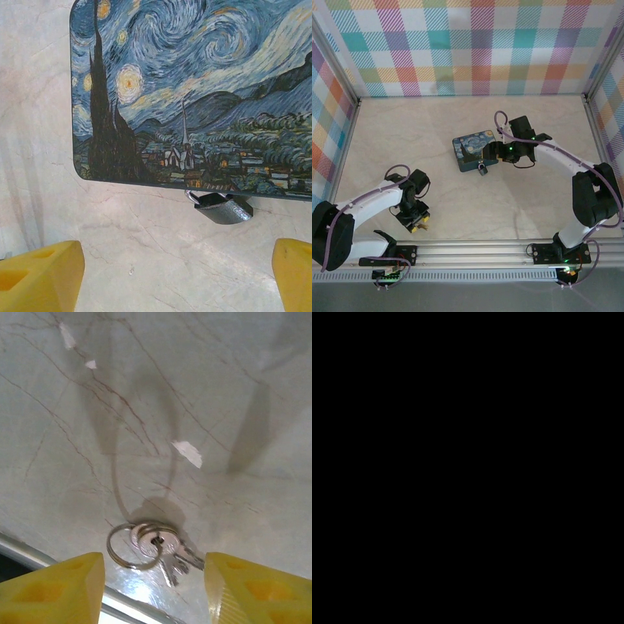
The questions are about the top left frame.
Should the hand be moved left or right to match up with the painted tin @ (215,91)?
Right
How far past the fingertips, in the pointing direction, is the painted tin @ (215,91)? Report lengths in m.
0.052m
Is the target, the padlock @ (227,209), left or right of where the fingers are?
Right
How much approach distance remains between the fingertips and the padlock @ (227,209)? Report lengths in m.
0.071m
